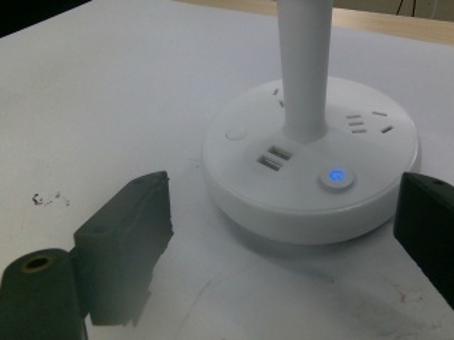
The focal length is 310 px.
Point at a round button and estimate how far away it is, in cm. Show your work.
Pixel: (335, 177)
Endpoints: (319, 177), (353, 177)
Span in the image = 353 - 319 = 34 px
Physical span: about 1.5 cm
Distance from the camera = focal length * physical span / span in the image = 310 * 1.5 / 34 = 13.7 cm
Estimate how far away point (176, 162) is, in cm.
20.5
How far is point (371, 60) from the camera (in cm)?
26.5
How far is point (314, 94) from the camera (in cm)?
14.2
